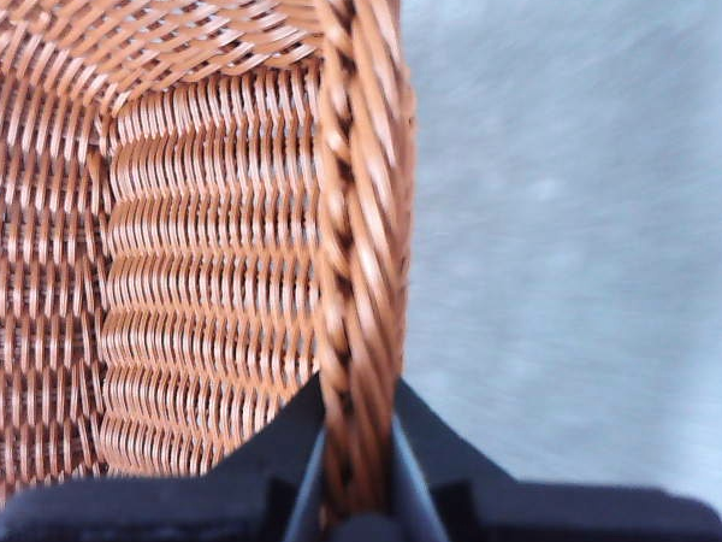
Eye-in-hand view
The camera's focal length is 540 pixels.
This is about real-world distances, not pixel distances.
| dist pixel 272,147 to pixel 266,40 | 0.034 m |
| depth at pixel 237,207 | 0.192 m |
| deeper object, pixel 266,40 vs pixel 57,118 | pixel 57,118 |
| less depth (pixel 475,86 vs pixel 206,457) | pixel 206,457 |
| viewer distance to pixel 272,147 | 0.186 m |
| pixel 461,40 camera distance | 0.295 m |
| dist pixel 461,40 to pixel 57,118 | 0.203 m |
